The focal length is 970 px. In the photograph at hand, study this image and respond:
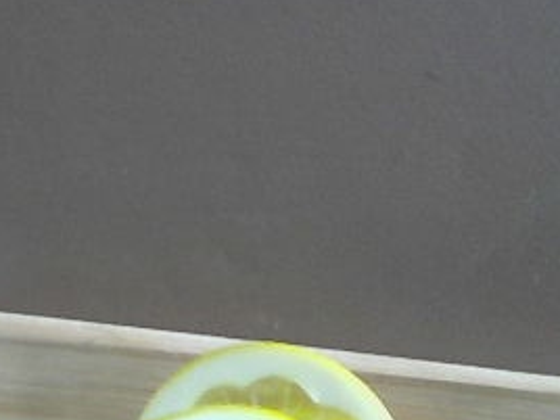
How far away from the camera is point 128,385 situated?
20.7 centimetres

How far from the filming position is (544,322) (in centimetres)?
22.7

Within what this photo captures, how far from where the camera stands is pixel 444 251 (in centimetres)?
22.6

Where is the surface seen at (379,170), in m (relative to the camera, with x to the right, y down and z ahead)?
(0.022, -0.009, 0.226)

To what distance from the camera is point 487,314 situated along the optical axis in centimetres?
22.6

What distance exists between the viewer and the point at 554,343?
0.744 feet

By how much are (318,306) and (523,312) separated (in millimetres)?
45

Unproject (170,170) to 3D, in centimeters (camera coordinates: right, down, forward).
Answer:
(-2.6, -0.9, 22.5)

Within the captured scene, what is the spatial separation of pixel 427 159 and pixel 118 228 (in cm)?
7.3

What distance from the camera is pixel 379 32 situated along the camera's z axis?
0.23m

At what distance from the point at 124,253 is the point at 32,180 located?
0.092ft

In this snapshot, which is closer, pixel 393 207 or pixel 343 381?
pixel 343 381

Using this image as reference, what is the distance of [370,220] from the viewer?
226 mm

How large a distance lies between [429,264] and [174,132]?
65 millimetres

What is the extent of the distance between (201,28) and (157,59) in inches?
0.50

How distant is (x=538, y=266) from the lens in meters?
0.23

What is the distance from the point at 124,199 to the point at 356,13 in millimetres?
69

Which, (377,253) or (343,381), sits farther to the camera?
(377,253)

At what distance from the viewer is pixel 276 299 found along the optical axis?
0.739 ft

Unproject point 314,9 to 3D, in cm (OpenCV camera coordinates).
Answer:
(0.8, -4.7, 22.5)
